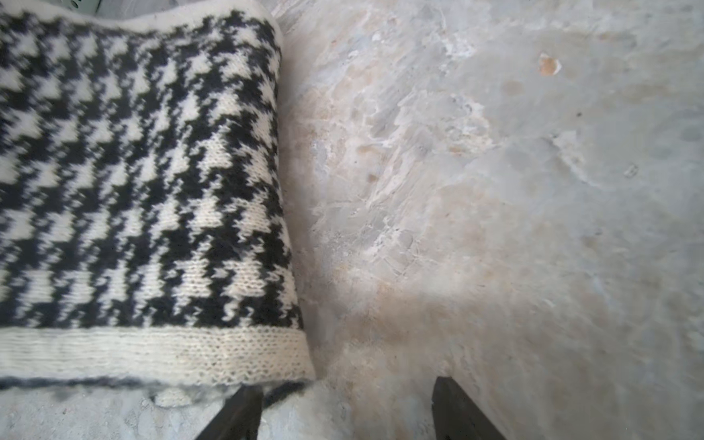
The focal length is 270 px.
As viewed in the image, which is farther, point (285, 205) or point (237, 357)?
point (285, 205)

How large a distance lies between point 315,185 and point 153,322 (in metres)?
0.094

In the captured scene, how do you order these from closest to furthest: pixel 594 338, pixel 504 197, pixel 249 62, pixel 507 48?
pixel 594 338, pixel 504 197, pixel 507 48, pixel 249 62

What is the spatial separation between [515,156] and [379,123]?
67 mm

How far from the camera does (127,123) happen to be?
0.589 feet

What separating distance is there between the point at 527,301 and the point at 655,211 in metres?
0.049

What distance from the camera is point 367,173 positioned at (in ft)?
0.462

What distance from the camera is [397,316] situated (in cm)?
11.1

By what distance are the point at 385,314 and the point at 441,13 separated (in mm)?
156

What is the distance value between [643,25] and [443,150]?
0.087m

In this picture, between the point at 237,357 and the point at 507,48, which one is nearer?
the point at 237,357

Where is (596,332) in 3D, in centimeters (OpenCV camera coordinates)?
(7.9, 3.4, 8.7)

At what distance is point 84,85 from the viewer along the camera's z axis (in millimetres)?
198

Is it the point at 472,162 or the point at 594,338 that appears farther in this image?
the point at 472,162

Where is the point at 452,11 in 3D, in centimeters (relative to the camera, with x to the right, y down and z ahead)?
(5.5, -10.7, 15.5)

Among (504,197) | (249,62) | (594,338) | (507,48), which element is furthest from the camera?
(249,62)

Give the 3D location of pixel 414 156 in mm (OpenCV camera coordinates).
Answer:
(30, -28, 134)

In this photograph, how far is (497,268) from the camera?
0.104 m

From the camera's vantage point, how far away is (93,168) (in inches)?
6.84

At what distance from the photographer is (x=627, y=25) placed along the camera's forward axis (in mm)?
117

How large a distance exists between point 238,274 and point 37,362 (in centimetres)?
11.8

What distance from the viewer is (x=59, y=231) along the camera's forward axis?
0.158 meters

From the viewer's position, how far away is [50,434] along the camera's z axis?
0.167 m
